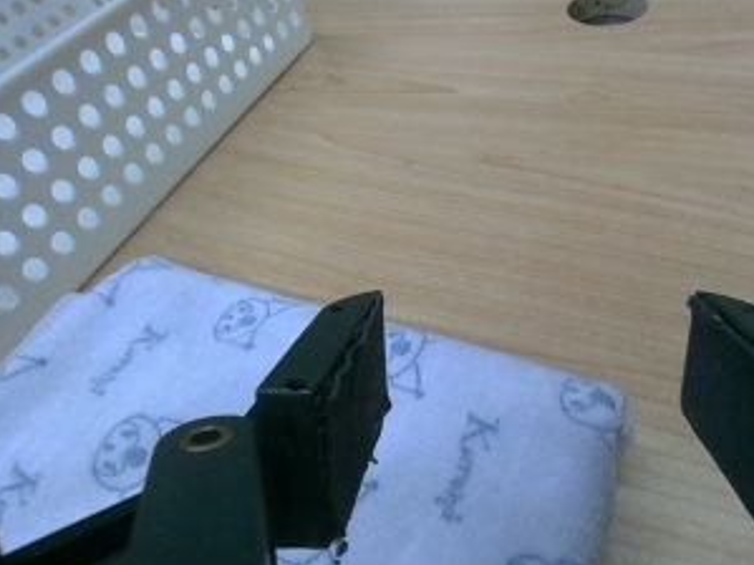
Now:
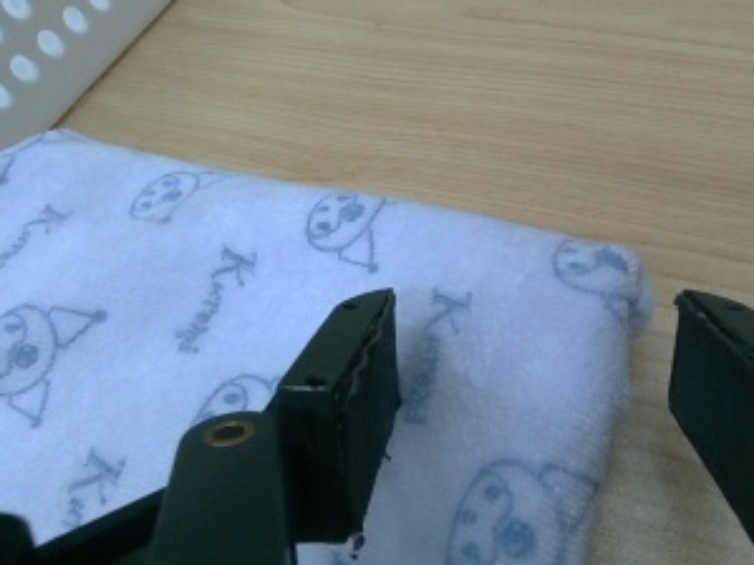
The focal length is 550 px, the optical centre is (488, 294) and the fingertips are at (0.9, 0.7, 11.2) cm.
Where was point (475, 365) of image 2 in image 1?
[504, 478]
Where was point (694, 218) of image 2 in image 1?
[667, 350]
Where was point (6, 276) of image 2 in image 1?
[118, 387]
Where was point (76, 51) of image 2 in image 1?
[151, 178]
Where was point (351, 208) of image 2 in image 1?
[400, 343]
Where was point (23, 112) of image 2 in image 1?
[106, 230]
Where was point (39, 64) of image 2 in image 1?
[122, 190]
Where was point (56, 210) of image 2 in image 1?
[155, 330]
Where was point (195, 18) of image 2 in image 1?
[248, 147]
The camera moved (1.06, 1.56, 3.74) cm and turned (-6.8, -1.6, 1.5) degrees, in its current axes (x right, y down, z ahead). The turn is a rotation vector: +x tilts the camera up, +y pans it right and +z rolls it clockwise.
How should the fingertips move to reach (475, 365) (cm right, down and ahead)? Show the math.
In image 1: (504, 478)
Lens distortion: small
Without the rotation = (504, 478) rotated by (6.8, 1.6, -1.5) degrees = (522, 407)
Parallax in x = 522 - 475 = 47 px
Pixels from centre = 522 - 488 = 34 px
Depth = (focal length · move right - pixels from centre · move ahead) / parallax = (550 · 1.06 - 34 · 3.74) / 47 = (583 - 127.16) / 47 = 455.84 / 47 = 9.7 cm
Right of the camera = (x - centre x) · depth / focal length = (475 - 488) · 9.7 / 550 = -0.2 cm
Down from the camera = (y - centre y) · depth / focal length = (365 - 294) · 9.7 / 550 = 1.3 cm
From the fingertips = (right, down, depth) - fingertips = (-0.2, 1.3, 9.7) - (0.9, 0.7, 11.2) = (-1.1, 0.6, -1.5) cm
Between the fingers? yes
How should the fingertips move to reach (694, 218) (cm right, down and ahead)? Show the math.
In image 1: (667, 350)
Lens distortion: small
Without the rotation = (667, 350) rotated by (6.8, 1.6, -1.5) degrees = (684, 280)
Parallax in y = 280 - 218 = 62 px
Pixels from centre = 280 - 294 = -14 px
Depth = (focal length · move down - pixels from centre · move ahead) / parallax = (550 · 1.56 - (-14) · 3.74) / 62 = (858 - (-52.36)) / 62 = 910.36 / 62 = 14.7 cm
Right of the camera = (x - centre x) · depth / focal length = (694 - 488) · 14.7 / 550 = 5.5 cm
Down from the camera = (y - centre y) · depth / focal length = (218 - 294) · 14.7 / 550 = -2.0 cm
From the fingertips = (right, down, depth) - fingertips = (5.5, -2.0, 14.7) - (0.9, 0.7, 11.2) = (4.6, -2.7, 3.5) cm
Between the fingers? no
